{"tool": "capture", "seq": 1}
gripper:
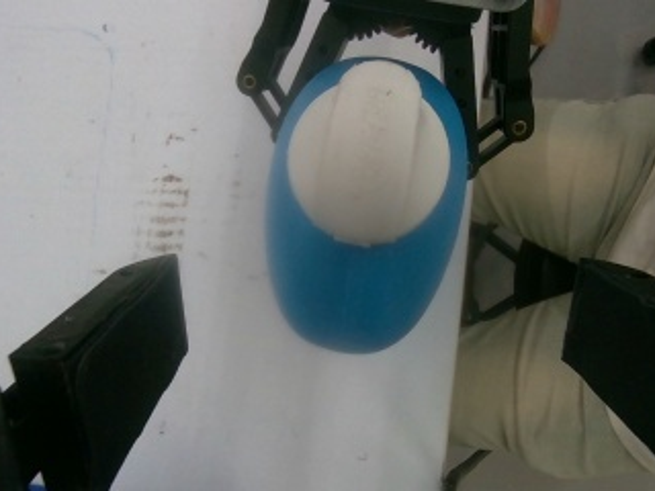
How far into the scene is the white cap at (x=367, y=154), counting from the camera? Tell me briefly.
Estimated at 89 millimetres.
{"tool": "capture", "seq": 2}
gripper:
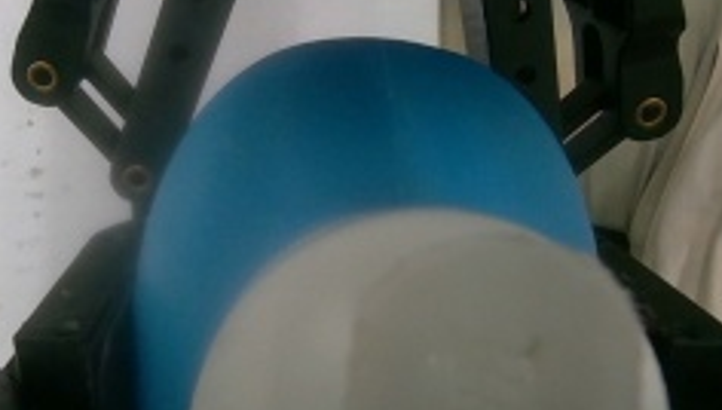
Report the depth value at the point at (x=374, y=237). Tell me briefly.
Around 58 millimetres.
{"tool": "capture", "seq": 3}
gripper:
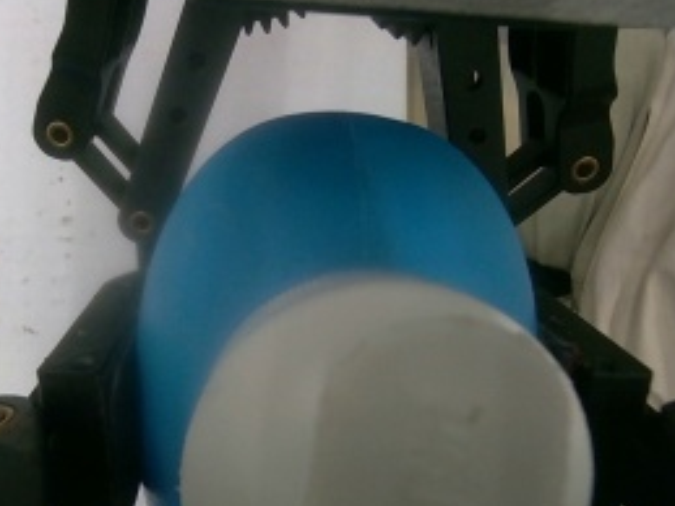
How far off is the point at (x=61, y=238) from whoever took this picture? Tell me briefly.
The point at (x=61, y=238) sits about 290 millimetres away.
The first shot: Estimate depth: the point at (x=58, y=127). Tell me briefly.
Somewhere near 369 millimetres.
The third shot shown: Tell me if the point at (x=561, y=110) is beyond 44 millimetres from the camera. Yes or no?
yes
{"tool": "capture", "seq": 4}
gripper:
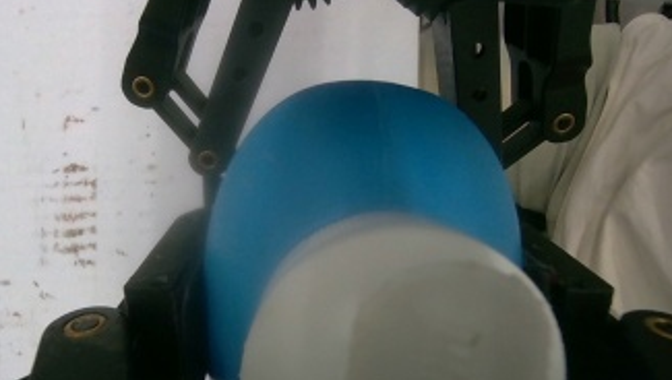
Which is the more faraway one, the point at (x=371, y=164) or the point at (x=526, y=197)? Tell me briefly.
I'd go with the point at (x=526, y=197).
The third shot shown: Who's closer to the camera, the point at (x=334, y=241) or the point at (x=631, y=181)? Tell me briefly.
Closer: the point at (x=334, y=241)
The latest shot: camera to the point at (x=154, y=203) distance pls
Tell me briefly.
Somewhere near 304 millimetres.
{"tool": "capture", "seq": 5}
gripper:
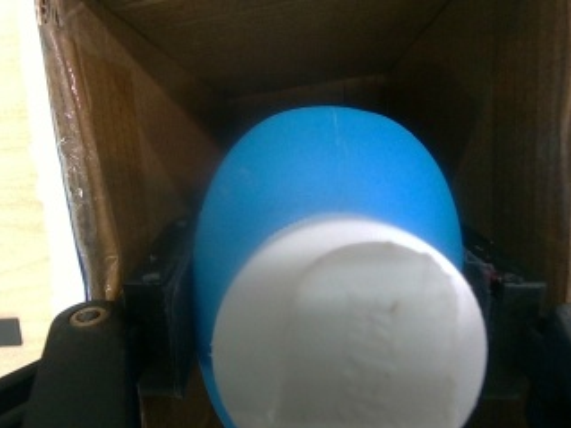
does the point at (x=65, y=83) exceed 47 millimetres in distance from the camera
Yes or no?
yes
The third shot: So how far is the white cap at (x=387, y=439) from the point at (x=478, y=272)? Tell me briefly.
About 27 millimetres apart.
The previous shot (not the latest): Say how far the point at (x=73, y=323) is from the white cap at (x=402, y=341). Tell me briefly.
About 52 millimetres, straight-line.
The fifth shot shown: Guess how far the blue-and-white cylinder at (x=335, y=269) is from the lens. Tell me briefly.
It's 55 millimetres away.
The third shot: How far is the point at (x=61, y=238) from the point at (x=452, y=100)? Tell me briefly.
My estimate is 257 millimetres.
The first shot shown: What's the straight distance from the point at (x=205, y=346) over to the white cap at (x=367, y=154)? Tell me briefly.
Close to 302 millimetres.
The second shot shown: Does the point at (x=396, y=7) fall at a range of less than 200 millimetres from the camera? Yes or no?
no
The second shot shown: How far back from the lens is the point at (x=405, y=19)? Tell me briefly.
Maybe 315 millimetres.
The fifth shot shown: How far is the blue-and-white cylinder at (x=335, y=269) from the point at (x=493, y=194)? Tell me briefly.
They're about 54 millimetres apart.
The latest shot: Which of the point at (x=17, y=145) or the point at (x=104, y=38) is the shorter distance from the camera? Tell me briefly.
The point at (x=104, y=38) is closer.
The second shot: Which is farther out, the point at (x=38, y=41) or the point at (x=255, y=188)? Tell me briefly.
The point at (x=38, y=41) is further.
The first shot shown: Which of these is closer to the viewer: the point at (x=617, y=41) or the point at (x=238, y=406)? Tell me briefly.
Pretty sure it's the point at (x=238, y=406).
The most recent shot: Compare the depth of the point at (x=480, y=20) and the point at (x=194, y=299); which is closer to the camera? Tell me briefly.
the point at (x=194, y=299)
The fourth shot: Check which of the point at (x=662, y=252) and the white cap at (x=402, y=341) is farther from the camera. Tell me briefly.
The point at (x=662, y=252) is farther.
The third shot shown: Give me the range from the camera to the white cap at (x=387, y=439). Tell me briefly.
55 millimetres, roughly.
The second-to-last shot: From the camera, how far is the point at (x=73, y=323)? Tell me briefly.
That's 67 millimetres.
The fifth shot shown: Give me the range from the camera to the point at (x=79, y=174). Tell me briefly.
Its depth is about 70 millimetres.
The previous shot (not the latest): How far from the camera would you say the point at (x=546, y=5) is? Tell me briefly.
96 millimetres from the camera.
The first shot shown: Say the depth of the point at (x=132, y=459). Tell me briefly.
It's about 355 millimetres away.
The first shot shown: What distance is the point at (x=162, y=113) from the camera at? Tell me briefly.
Close to 364 millimetres.
